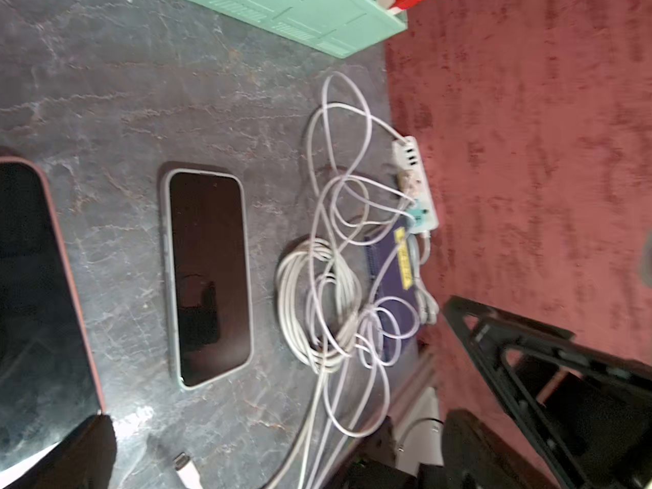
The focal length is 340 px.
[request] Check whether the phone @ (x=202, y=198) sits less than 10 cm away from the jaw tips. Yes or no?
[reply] no
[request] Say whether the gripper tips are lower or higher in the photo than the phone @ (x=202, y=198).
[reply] lower
